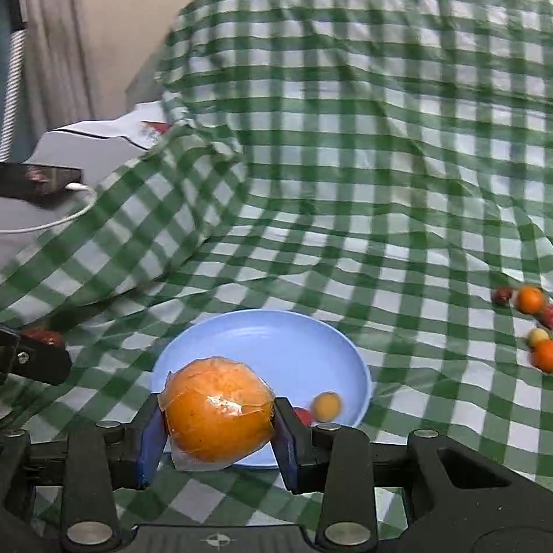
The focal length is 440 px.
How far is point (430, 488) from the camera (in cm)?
6.6
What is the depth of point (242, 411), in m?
0.123
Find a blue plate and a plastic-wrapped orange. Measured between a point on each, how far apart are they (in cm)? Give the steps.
Blue plate: pixel (296, 354), depth ≈ 43.9 cm
Plastic-wrapped orange: pixel (215, 404), depth ≈ 12.3 cm
Difference across the image ≈ 8.3 cm
Depth difference = 43.9 - 12.3 = 31.6 cm
Straight-line distance = √(difference across the image² + depth difference²) = √(8.3² + 31.6²) = 32.7 cm
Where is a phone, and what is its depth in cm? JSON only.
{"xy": [30, 182], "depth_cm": 46.7}
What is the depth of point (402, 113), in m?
0.601
